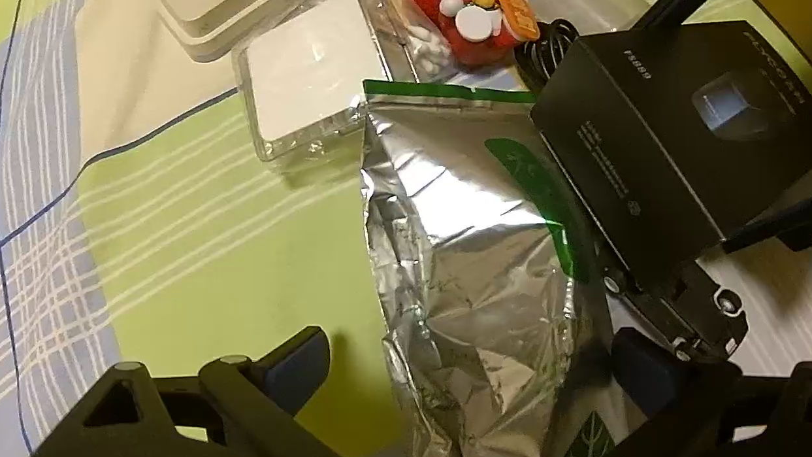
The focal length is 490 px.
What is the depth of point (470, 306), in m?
0.145
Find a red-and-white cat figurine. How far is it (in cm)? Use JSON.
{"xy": [483, 17], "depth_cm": 19.3}
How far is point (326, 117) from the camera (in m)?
0.173
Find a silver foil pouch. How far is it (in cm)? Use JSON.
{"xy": [490, 289], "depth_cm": 14.5}
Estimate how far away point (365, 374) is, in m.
0.169
